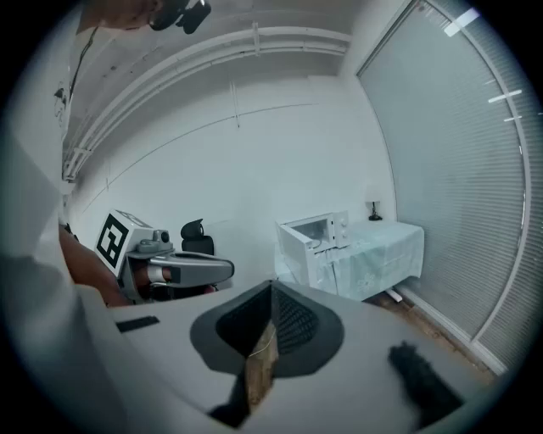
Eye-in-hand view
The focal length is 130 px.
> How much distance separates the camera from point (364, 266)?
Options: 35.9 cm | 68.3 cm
68.3 cm
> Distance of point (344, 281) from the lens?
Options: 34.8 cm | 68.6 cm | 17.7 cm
68.6 cm
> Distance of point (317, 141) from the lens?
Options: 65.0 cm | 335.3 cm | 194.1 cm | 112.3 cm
112.3 cm
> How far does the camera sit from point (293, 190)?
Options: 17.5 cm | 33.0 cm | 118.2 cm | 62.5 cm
118.2 cm
